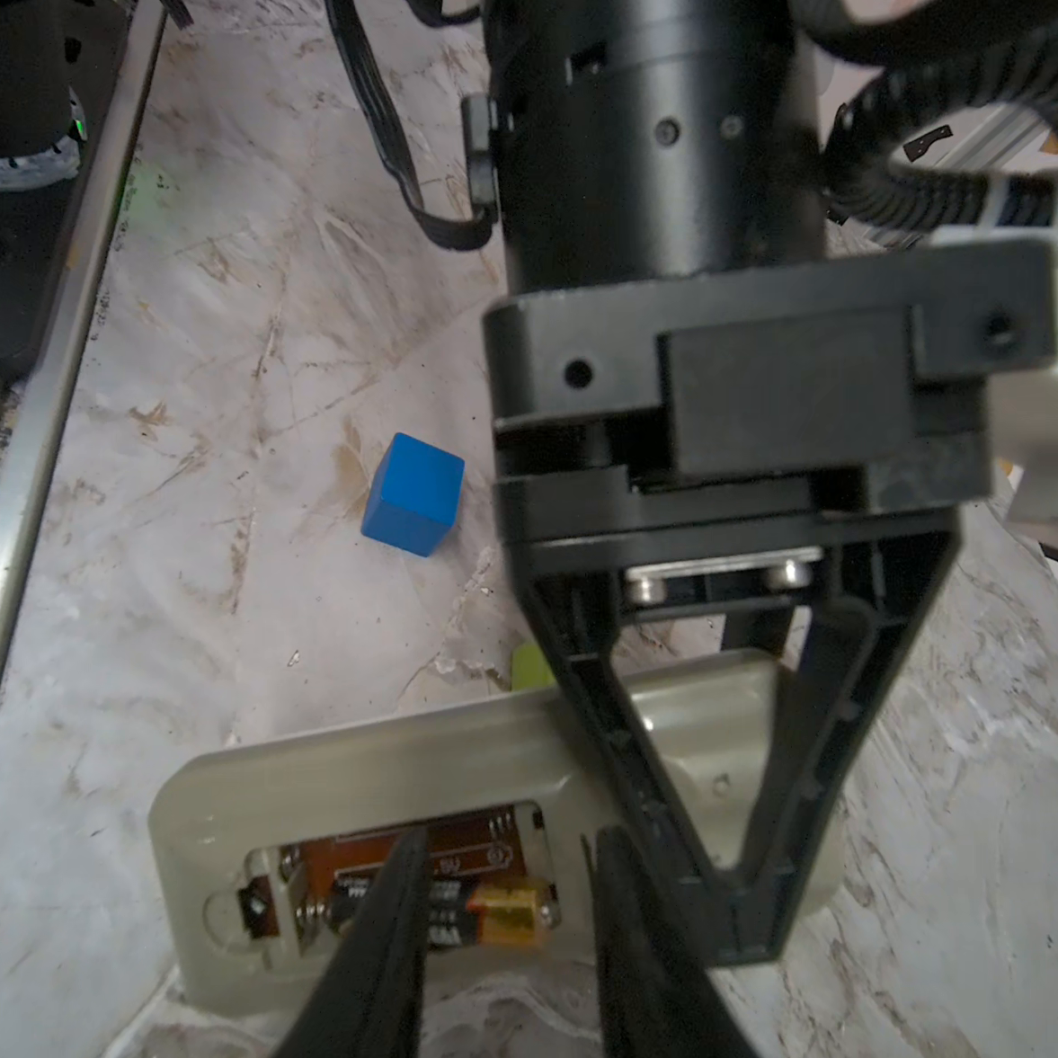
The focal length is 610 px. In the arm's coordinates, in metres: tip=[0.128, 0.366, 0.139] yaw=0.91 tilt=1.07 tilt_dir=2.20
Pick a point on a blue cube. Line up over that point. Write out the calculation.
Blue cube: pixel (413, 493)
Going straight down, the gripper lands at: (454, 867)
Error right in the picture ≈ 0.006 m, ignoring height (the point only appears left of the landing spot because of the viewpoint)
Error up in the picture ≈ 0.118 m
Picture right, in the arm's axes = (cos(yaw), sin(yaw)) = (cos(0.91), sin(0.91)) = (0.614, 0.790)
Picture up, in the arm's axes = (-sin(yaw), cos(yaw)) = (-0.790, 0.614)
Move = error right × picture right + error up × picture up = 0.006 × (0.614, 0.790) + 0.118 × (-0.790, 0.614) = (-0.090, 0.077) m
New position = tip + move = (0.128, 0.366) + (-0.090, 0.077) = (0.038, 0.443) m
Length of the move = √((-0.090)² + 0.077²) = 0.118 m
Lined up before the move (within 0.02 m)? 0.118 ≥ 0.02, so no
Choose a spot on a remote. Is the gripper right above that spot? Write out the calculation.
Remote: pixel (376, 776)
Going straight down, the gripper lands at: (454, 867)
Error right in the picture ≈ -0.016 m
Error up in the picture ≈ 0.014 m
Picture right, in the arm's axes = (cos(yaw), sin(yaw)) = (cos(0.91), sin(0.91)) = (0.614, 0.790)
Picture up, in the arm's axes = (-sin(yaw), cos(yaw)) = (-0.790, 0.614)
Move = error right × picture right + error up × picture up = -0.016 × (0.614, 0.790) + 0.014 × (-0.790, 0.614) = (-0.021, -0.004) m
New position = tip + move = (0.128, 0.366) + (-0.021, -0.004) = (0.107, 0.362) m
Length of the move = √((-0.021)² + (-0.004)²) = 0.021 m
Lined up (within 0.02 m)? 0.021 ≥ 0.02, so no
